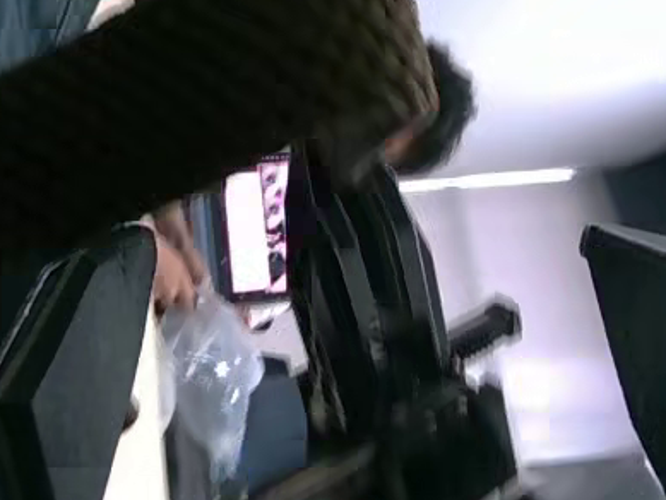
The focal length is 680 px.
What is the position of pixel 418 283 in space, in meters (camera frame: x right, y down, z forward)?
(0.020, 0.008, 0.161)

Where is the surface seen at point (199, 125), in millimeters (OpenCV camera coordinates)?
(-16, -15, 80)

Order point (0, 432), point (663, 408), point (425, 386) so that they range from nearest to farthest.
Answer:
point (0, 432), point (663, 408), point (425, 386)

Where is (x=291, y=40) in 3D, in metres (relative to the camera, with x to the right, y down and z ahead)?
(-0.005, -0.024, 0.075)

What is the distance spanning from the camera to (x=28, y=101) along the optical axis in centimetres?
8.0

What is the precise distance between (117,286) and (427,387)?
0.304 feet

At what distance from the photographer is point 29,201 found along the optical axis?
0.083m

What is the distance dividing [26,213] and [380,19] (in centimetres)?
5.0

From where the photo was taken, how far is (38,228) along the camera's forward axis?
0.277 ft

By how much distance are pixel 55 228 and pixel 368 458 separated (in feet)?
0.319

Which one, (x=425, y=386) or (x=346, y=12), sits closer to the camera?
(x=346, y=12)

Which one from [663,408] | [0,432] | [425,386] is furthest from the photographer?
[425,386]

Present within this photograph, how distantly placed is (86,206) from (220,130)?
20mm

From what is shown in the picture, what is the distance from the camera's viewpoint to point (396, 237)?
16.0 centimetres

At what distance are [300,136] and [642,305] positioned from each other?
0.051m

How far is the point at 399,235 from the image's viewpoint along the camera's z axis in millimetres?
160

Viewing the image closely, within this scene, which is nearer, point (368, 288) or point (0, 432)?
point (0, 432)

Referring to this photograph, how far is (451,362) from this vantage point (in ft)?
0.522

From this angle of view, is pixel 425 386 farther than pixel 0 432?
Yes

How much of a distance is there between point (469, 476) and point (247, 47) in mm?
109

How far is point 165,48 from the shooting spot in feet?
0.255

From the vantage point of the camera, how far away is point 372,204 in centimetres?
16.1

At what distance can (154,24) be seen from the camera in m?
0.077
